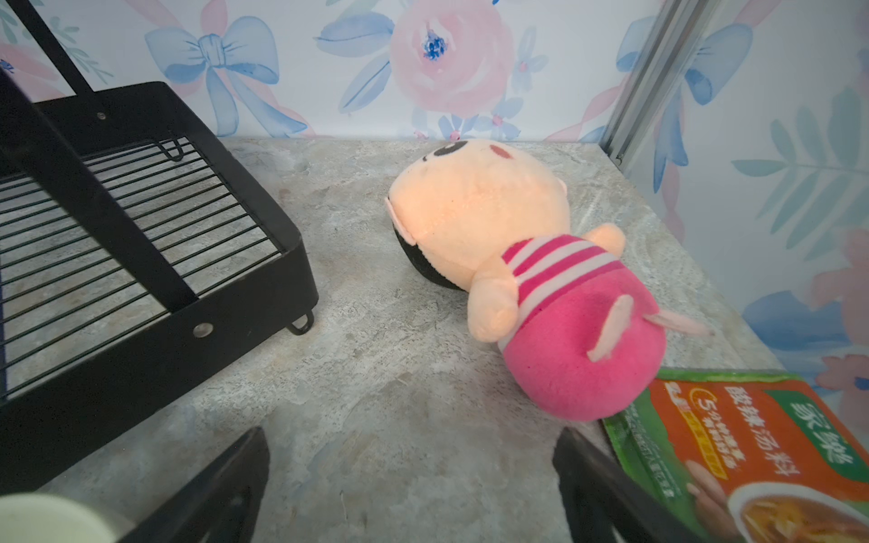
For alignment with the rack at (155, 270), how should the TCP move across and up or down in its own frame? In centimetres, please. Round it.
Shift 11 centimetres left and 3 centimetres up.

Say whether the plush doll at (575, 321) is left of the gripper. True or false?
false

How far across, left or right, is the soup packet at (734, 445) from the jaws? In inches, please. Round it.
Best guess: 7 inches right.

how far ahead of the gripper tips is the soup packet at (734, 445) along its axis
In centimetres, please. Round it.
5 centimetres from the fingertips.

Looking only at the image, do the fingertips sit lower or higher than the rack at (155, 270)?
The fingertips are lower in the image.

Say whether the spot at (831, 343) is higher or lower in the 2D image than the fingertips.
In the 2D image, the spot at (831, 343) appears higher than the fingertips.

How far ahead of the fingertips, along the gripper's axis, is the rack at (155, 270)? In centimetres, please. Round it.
Roughly 5 centimetres.

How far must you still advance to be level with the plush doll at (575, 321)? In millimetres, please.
Estimated 58 millimetres.

